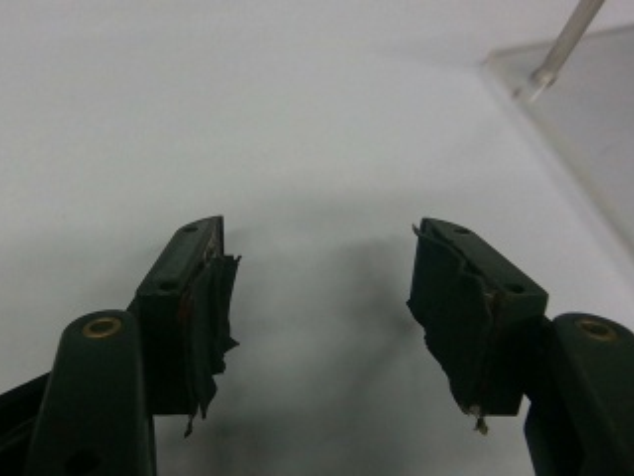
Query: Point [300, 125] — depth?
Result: 6.5 inches
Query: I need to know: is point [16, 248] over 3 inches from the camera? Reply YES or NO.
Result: YES
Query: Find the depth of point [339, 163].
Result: 6.2 inches
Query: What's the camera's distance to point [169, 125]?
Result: 6.3 inches
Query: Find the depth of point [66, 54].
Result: 6.9 inches
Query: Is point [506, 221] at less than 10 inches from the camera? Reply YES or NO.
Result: YES
